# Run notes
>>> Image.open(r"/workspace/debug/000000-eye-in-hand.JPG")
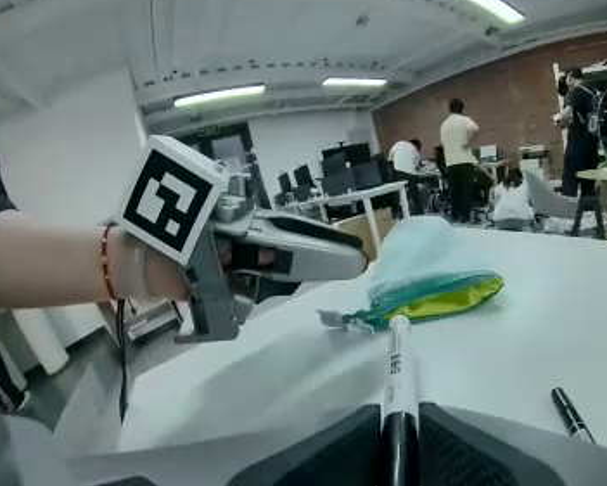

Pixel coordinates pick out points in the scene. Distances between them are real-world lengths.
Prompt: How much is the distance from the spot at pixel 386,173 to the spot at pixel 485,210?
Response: 1.675 m

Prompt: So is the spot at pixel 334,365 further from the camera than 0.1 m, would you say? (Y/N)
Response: Y

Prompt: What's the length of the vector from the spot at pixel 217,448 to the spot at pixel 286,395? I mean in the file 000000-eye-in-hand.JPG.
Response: 0.068 m

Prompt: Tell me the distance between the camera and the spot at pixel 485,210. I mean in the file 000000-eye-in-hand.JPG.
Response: 3.149 m

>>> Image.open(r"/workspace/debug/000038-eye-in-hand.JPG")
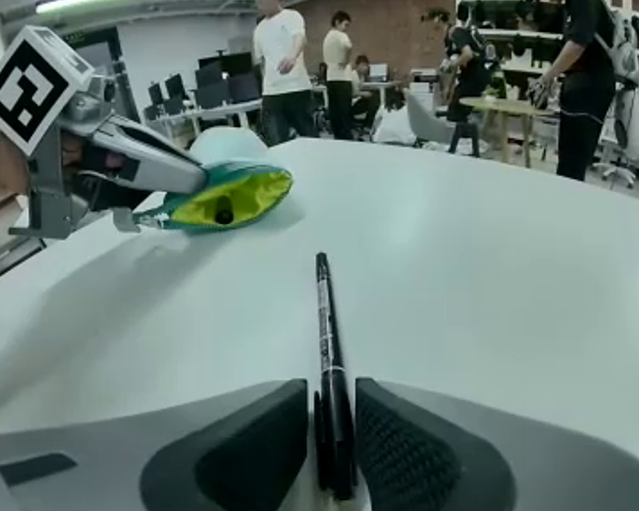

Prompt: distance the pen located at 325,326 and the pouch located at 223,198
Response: 0.174 m

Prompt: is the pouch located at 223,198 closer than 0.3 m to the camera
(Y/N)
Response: Y

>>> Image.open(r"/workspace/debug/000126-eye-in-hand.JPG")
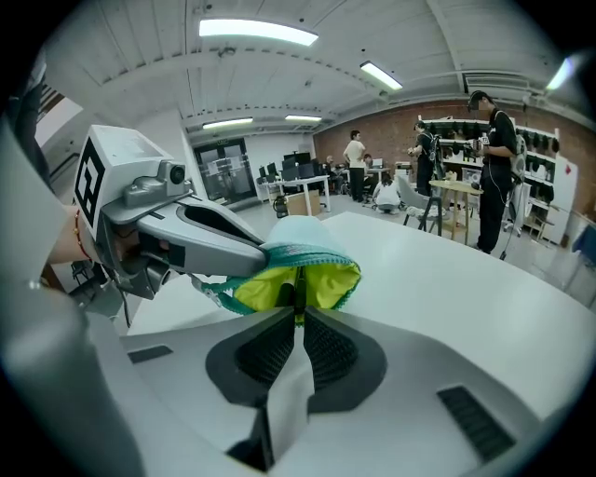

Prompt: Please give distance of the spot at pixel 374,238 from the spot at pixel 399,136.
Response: 4.507 m

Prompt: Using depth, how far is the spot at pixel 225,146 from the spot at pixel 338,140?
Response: 4.037 m

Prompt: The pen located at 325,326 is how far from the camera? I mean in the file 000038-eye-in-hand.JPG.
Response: 0.144 m

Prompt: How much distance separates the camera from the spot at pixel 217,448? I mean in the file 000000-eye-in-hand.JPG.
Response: 0.170 m

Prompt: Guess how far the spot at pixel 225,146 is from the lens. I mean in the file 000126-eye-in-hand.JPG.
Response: 4.143 m

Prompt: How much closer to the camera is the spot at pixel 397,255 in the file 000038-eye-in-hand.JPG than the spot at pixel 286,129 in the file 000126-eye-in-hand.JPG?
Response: 4.271 m

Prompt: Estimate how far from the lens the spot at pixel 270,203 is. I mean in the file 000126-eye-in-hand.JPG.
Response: 4.740 m

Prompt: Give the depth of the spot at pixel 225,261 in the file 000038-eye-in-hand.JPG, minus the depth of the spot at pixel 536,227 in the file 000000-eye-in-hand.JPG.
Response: -1.888 m

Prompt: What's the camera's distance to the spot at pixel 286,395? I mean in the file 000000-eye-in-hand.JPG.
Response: 0.201 m

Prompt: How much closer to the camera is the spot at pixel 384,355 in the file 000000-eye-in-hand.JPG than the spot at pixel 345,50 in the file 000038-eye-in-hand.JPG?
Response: 2.486 m

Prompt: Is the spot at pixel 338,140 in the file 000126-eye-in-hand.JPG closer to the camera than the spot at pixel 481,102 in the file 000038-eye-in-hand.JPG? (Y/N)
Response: N

